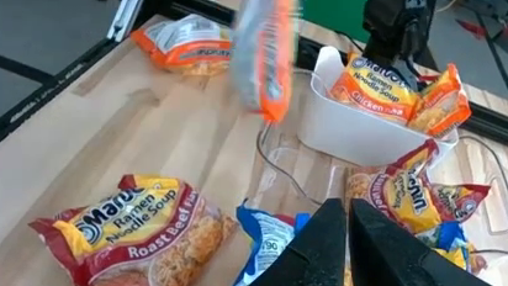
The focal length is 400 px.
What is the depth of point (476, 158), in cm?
64.3
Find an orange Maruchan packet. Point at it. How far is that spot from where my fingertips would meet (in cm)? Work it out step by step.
Where the fingertips would meet: pixel (353, 222), depth ≈ 10.9 cm
Orange Maruchan packet: pixel (371, 88), depth ≈ 50.9 cm
Ahead = object depth - fingertip depth = 50.9 - 10.9 = 40.0 cm
Right of the fingertips ≈ 6.1 cm
Down from the fingertips ≈ -10.2 cm
Straight-line distance = √(ahead² + right² + down²) = √(40.0² + 6.1² + (-10.2)²) = 41.7 cm
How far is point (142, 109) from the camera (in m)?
0.467
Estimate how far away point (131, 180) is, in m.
0.328
